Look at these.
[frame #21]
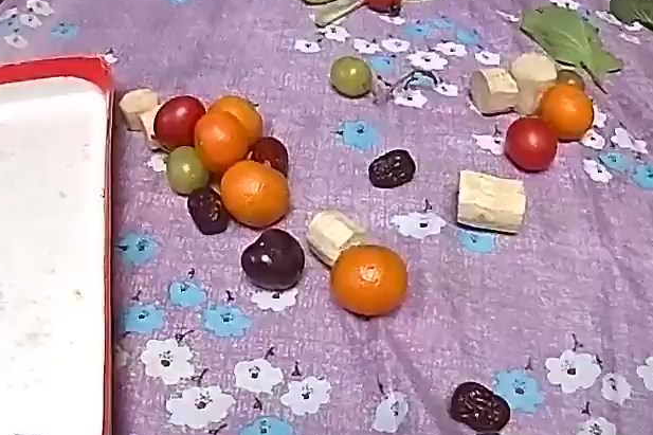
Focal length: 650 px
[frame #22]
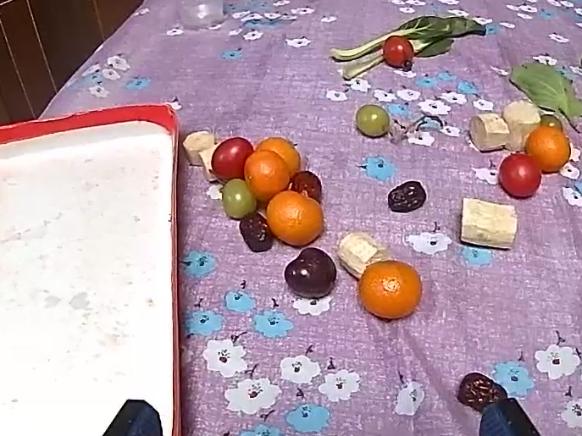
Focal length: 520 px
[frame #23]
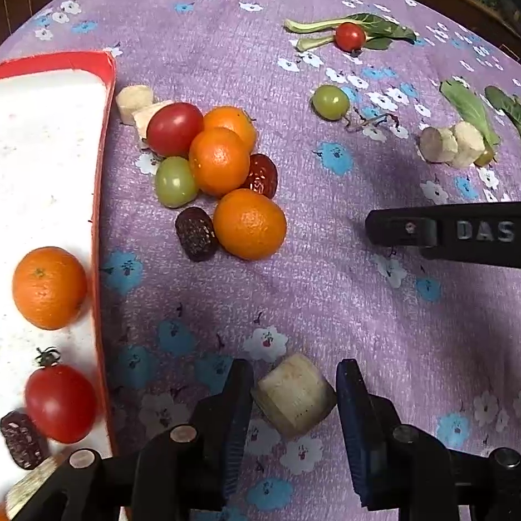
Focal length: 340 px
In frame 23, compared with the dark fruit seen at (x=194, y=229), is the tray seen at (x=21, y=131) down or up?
up
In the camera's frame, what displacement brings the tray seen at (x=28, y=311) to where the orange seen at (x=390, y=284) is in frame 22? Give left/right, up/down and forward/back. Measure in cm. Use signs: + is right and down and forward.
+22.5, -1.9, -1.4
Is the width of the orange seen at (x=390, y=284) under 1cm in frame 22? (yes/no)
No.
